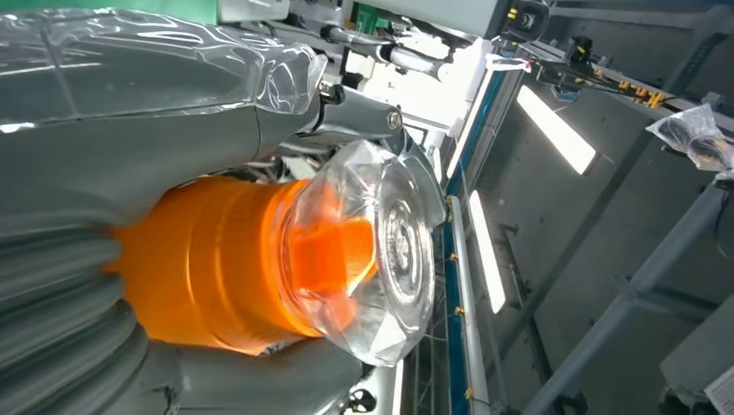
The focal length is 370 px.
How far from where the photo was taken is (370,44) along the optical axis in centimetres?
144.8
